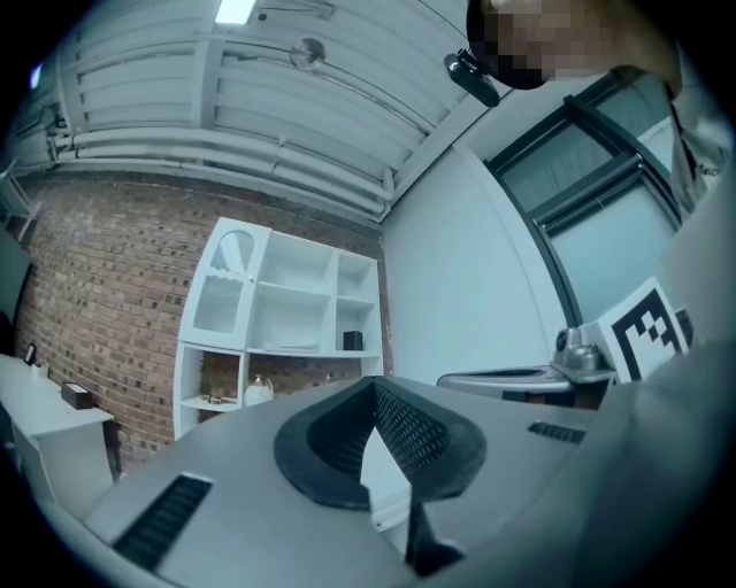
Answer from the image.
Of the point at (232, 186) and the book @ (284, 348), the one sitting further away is the point at (232, 186).
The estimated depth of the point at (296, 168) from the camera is 112.3 cm.
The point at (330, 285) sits 98.0 cm from the camera.
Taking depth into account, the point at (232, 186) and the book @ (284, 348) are 144.5 cm apart.
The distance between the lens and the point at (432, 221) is 120.2 cm.
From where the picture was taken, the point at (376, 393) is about 10.3 cm away.
